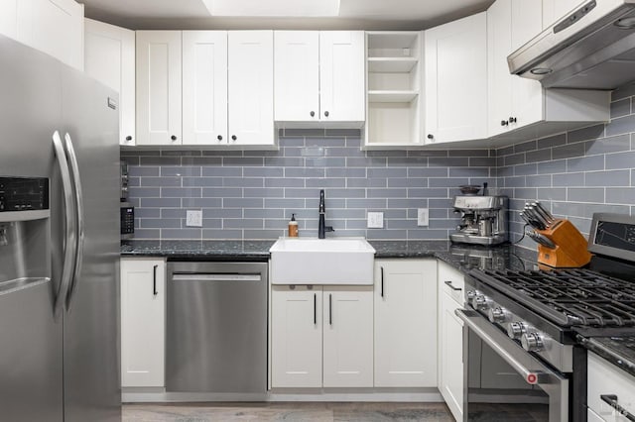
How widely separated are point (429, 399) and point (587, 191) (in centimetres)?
144

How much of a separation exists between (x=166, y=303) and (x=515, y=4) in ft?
7.78

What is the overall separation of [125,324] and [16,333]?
121 centimetres

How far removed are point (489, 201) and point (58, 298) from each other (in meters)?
2.21

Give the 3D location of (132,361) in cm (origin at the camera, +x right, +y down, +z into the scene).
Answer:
(-105, 86, 241)

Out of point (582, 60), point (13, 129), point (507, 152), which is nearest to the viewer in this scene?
point (13, 129)

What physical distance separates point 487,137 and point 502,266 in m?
0.86

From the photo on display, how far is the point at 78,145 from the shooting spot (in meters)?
1.52

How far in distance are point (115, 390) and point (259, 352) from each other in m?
0.77

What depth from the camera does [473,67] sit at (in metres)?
2.43

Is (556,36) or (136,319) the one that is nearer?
(556,36)

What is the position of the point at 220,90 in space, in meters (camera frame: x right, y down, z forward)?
(-0.60, -0.75, 2.62)

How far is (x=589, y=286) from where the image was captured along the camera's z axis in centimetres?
142

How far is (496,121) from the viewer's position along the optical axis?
226 cm

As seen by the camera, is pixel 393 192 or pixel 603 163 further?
pixel 393 192

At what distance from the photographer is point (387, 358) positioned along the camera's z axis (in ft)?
7.89

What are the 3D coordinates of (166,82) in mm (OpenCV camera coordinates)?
(-940, -798, 2627)

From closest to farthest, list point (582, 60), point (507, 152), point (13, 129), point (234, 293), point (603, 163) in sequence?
point (13, 129), point (582, 60), point (603, 163), point (234, 293), point (507, 152)

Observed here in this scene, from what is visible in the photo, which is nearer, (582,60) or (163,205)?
(582,60)

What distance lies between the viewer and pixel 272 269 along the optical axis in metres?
2.35

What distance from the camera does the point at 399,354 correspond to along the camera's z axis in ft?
7.89

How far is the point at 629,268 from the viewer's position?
164 centimetres

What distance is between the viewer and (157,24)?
2.74 meters
